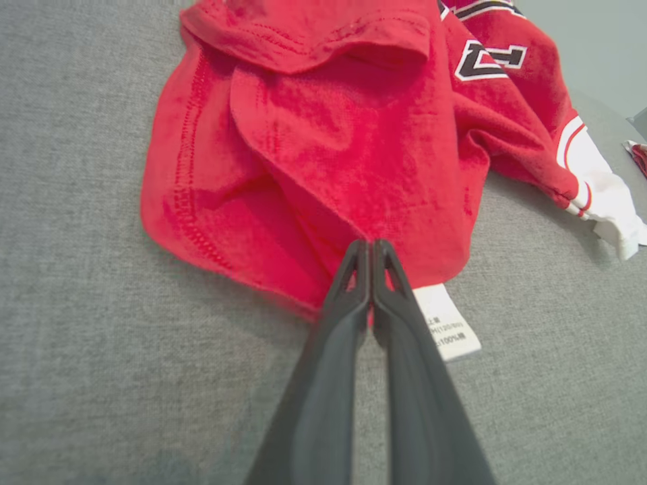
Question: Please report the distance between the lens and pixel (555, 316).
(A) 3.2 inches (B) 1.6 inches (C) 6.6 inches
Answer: C

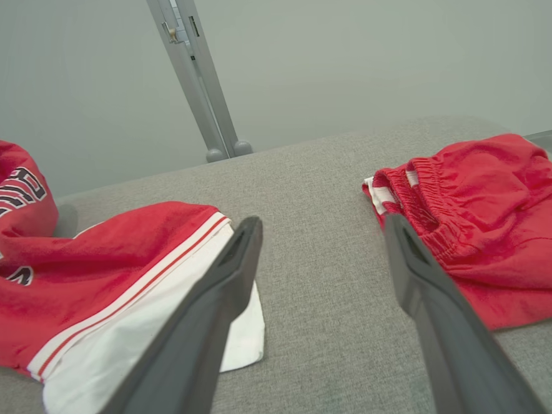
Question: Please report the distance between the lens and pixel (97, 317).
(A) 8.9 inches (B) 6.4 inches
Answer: A

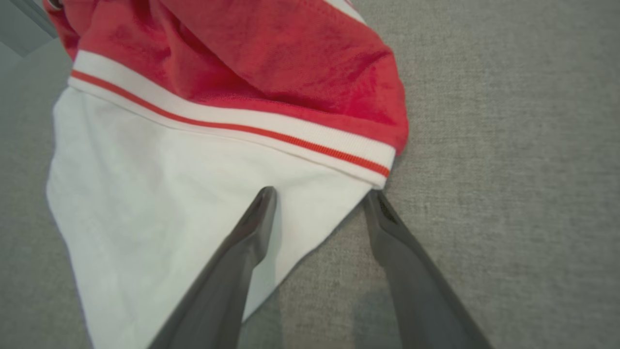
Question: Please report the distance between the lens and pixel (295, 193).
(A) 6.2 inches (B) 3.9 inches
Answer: B

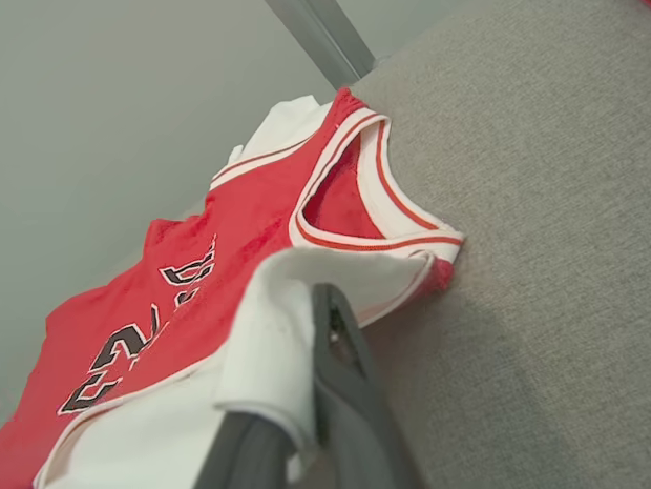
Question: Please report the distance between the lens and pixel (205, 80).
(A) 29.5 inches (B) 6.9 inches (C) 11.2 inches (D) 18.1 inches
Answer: A

